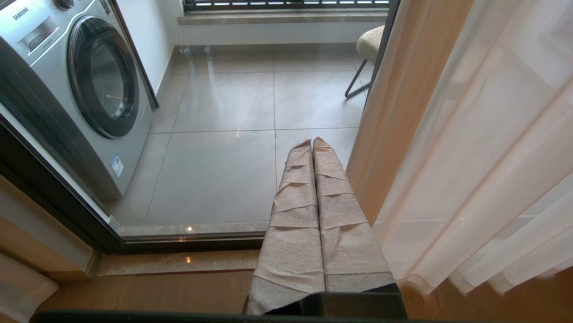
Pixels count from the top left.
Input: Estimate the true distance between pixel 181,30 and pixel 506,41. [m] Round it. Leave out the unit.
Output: 1.88
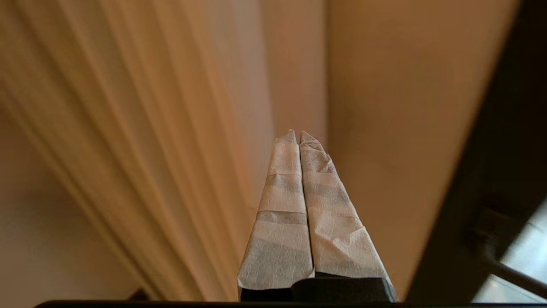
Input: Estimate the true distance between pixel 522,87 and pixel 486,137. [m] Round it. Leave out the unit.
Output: 0.07
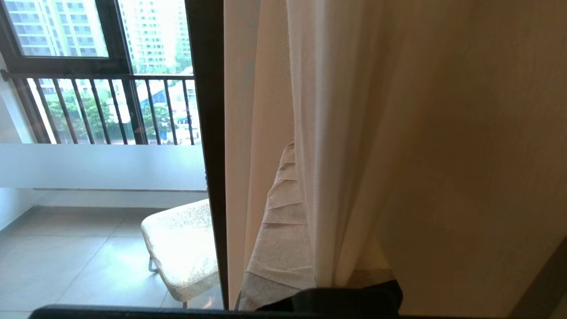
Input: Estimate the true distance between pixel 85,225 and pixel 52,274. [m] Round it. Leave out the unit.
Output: 0.41
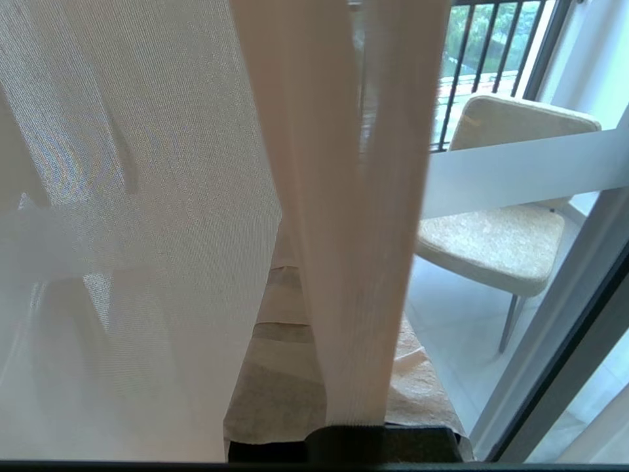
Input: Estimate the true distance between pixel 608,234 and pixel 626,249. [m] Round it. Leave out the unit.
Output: 0.03
